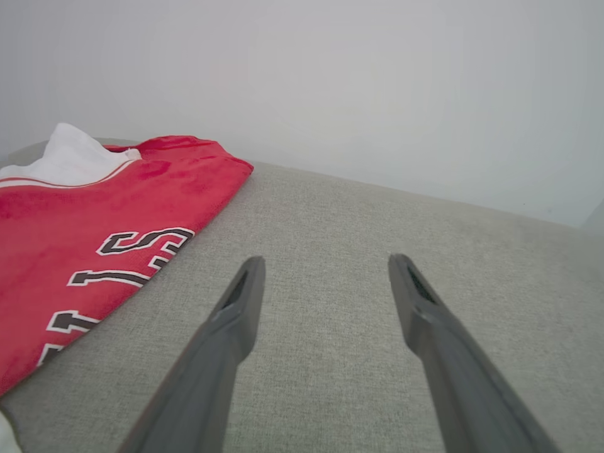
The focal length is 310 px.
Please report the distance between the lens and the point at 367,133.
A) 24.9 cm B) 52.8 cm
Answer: B
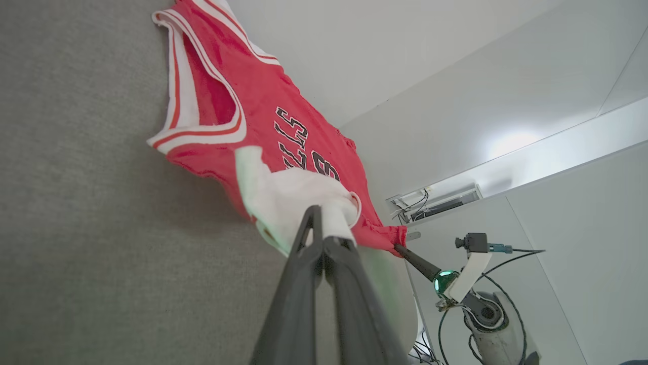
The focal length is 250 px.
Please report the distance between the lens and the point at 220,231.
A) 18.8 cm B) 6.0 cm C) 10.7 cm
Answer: A
